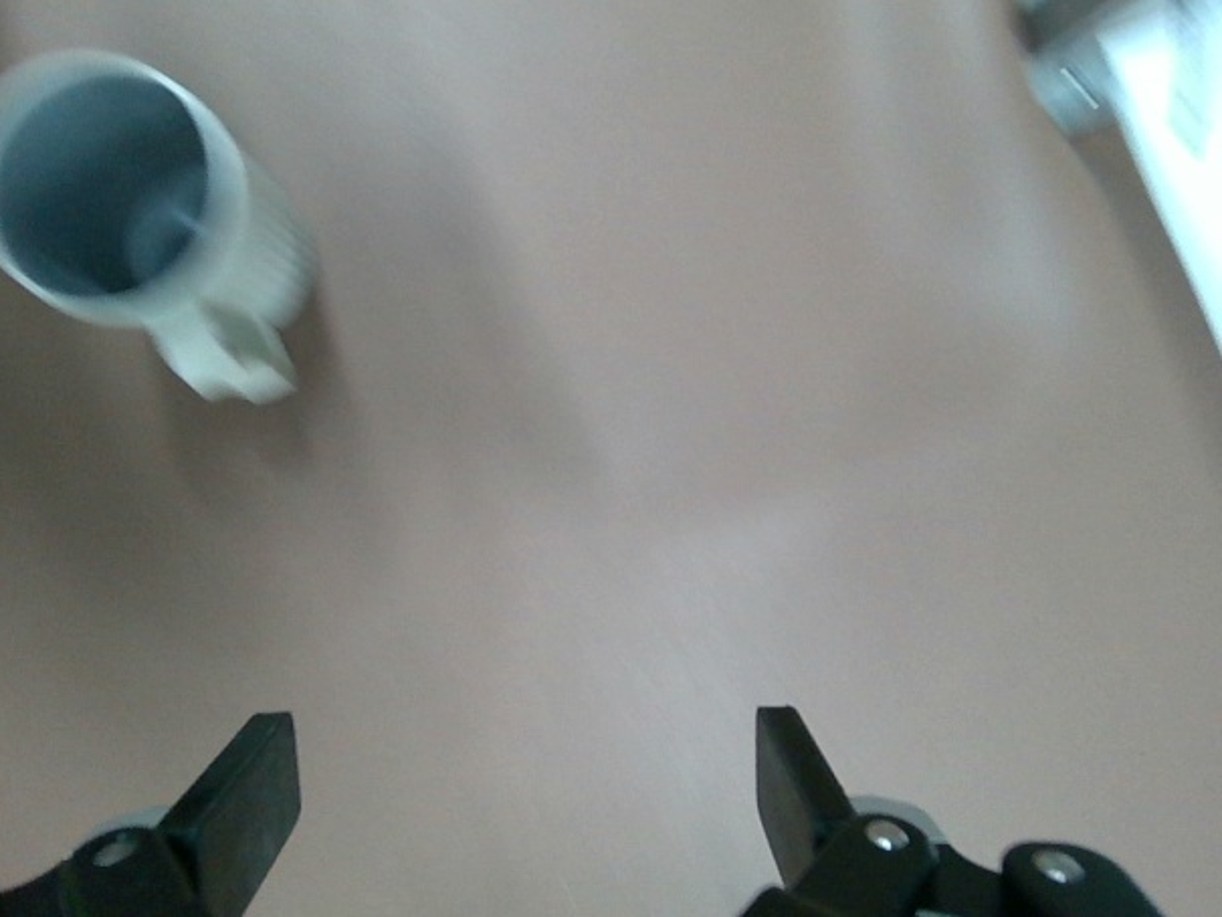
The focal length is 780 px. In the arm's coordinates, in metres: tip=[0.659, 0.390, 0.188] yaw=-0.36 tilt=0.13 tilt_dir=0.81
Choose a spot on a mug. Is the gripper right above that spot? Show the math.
Mug: at (112, 194)
Spot straight below the gripper: (531, 574)
Offset right in the picture: about -0.161 m
Offset up in the picture: about 0.156 m
Picture right, in the arm's axes = (cos(yaw), sin(yaw)) = (cos(-0.36), sin(-0.36)) = (0.936, -0.352)
Picture up, in the arm's axes = (-sin(yaw), cos(yaw)) = (0.352, 0.936)
Move = offset right * picture right + offset up * picture up = -0.161 * (0.936, -0.352) + 0.156 * (0.352, 0.936) = (-0.096, 0.203) m
Goal = tip + move = (0.659, 0.390) + (-0.096, 0.203) = (0.563, 0.593) m
Length of the move = sqrt((-0.096)^2 + 0.203^2) = 0.225 m
Lined up (within 0.02 m)? 0.225 >= 0.02, so no
